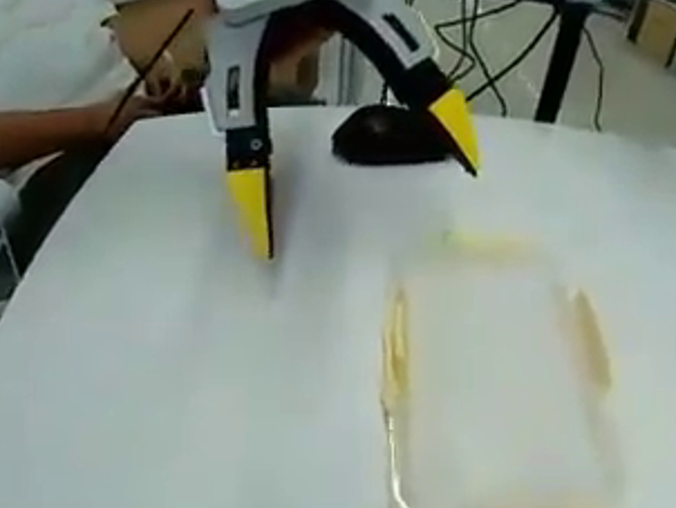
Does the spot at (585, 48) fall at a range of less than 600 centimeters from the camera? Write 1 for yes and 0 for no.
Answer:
1
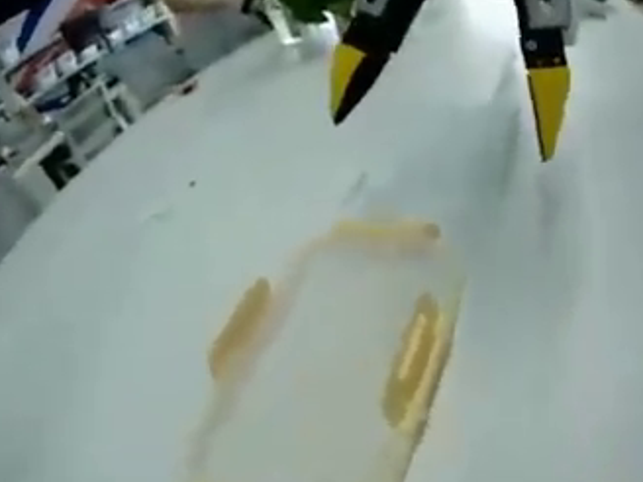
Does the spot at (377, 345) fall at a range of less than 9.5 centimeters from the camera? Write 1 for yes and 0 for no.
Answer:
0
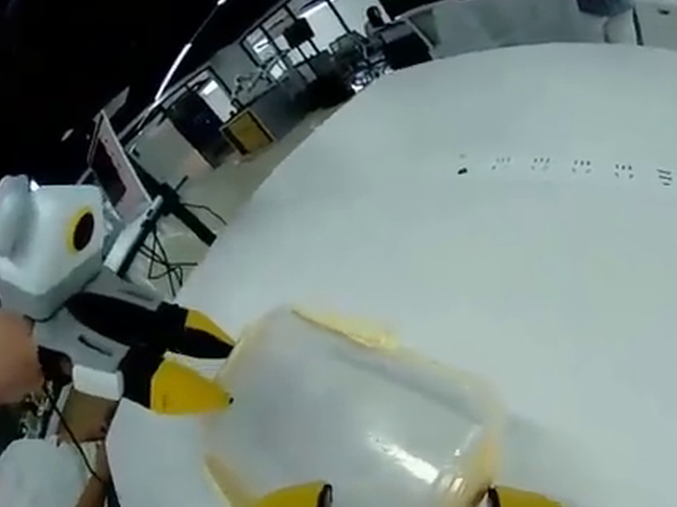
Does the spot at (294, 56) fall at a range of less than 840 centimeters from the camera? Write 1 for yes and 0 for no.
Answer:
1
